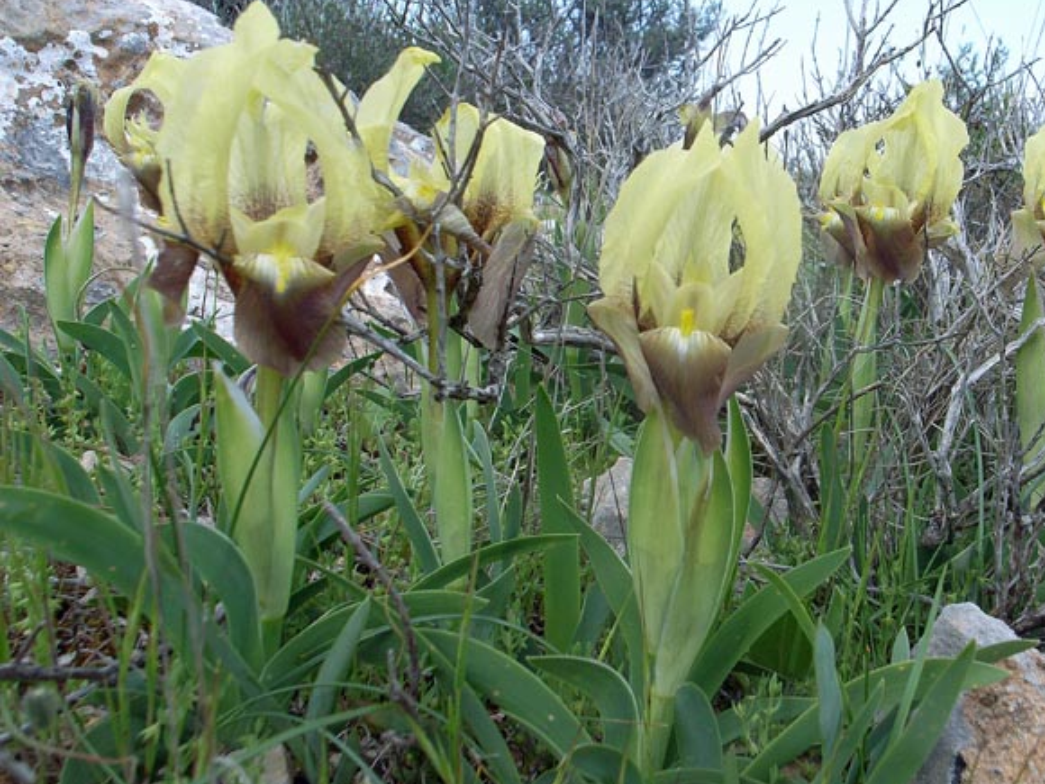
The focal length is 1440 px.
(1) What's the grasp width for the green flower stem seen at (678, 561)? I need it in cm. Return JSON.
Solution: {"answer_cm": 2.3}
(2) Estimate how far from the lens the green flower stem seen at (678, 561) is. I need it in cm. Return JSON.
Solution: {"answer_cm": 31.7}
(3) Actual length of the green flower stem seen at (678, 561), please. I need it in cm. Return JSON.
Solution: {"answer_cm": 7.9}
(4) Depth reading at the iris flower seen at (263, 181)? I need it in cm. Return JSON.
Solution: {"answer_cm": 31.0}
